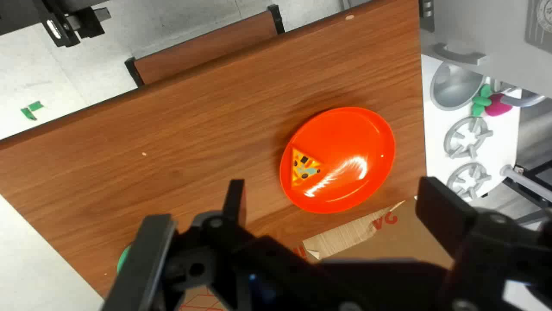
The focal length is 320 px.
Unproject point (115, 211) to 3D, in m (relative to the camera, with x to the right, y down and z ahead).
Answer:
(-0.235, 0.080, 0.459)

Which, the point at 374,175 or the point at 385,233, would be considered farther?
the point at 385,233

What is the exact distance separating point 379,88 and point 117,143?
1.216 feet

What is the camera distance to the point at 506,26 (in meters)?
0.515

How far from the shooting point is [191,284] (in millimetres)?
115

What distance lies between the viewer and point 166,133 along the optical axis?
0.422 metres

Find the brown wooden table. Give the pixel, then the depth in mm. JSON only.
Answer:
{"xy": [194, 129], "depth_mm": 429}

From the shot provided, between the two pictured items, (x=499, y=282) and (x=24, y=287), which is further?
(x=24, y=287)

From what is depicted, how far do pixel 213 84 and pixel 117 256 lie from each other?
1.030 feet

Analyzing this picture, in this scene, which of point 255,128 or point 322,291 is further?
point 255,128

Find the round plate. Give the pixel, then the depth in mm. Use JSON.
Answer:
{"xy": [344, 133], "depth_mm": 486}

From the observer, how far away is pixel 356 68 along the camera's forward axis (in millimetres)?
440

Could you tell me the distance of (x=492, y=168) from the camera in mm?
1066

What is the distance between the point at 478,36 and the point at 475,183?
663mm

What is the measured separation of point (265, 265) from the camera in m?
0.085

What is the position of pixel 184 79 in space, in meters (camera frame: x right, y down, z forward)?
(-0.116, -0.097, 0.395)

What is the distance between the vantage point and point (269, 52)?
1.323 ft

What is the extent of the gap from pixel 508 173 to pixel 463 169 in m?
0.210

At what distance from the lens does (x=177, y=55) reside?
910mm
